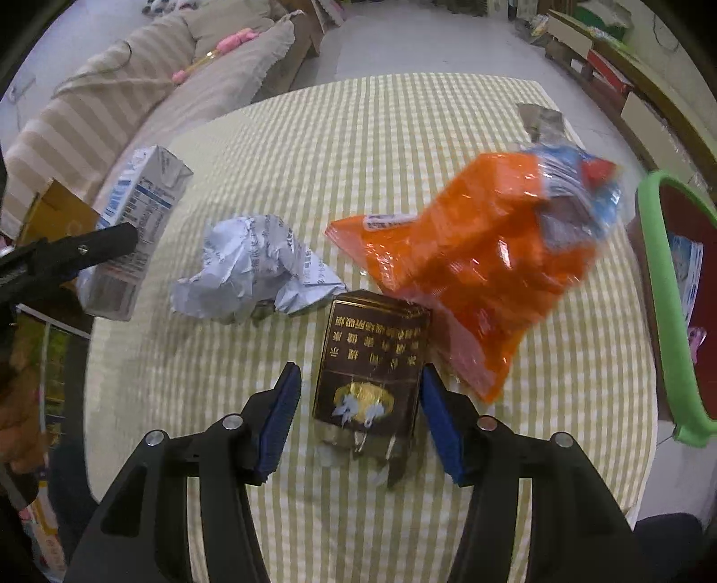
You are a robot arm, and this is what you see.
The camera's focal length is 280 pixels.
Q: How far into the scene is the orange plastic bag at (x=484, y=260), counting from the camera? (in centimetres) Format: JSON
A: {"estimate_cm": 8}
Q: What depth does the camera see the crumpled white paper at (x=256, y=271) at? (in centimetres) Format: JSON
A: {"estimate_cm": 12}
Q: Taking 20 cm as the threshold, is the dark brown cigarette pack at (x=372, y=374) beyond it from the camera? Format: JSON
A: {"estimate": false}
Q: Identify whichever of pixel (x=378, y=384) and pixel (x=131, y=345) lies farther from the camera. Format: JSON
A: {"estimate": "pixel (x=131, y=345)"}
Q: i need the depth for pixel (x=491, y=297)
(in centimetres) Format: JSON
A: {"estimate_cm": 8}
